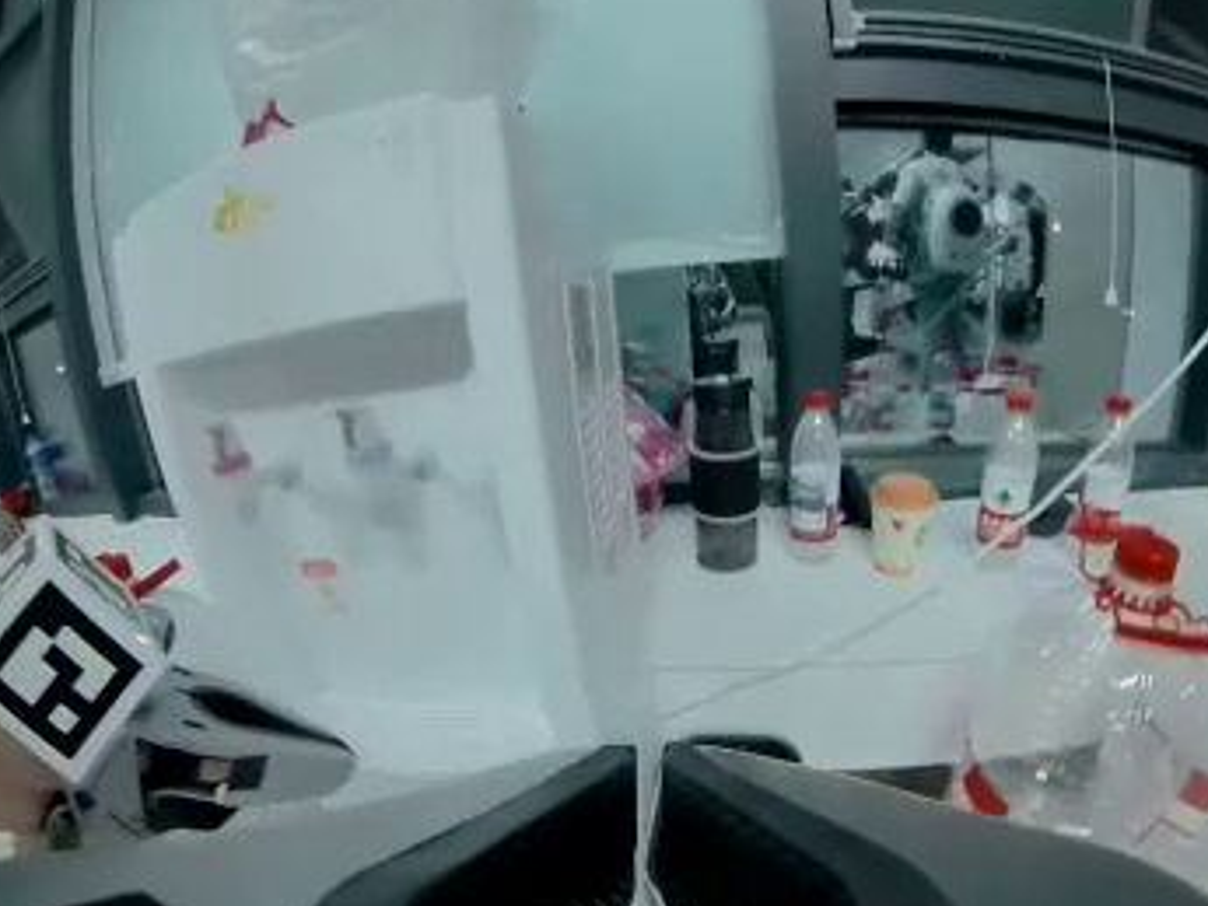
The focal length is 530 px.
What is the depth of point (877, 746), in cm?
64.9
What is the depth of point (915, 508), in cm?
59.2
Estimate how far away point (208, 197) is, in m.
0.217
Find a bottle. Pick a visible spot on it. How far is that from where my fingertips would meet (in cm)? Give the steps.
Where the fingertips would meet: at (638, 725), depth ≈ 10.7 cm
Bottle: at (817, 453), depth ≈ 63.5 cm
Ahead = object depth − fingertip depth = 63.5 − 10.7 = 52.8 cm
Right of the fingertips ≈ 18.7 cm
Down from the fingertips ≈ -8.3 cm
Total distance = √(ahead² + right² + down²) = √(52.8² + 18.7² + (-8.3)²) = 56.6 cm
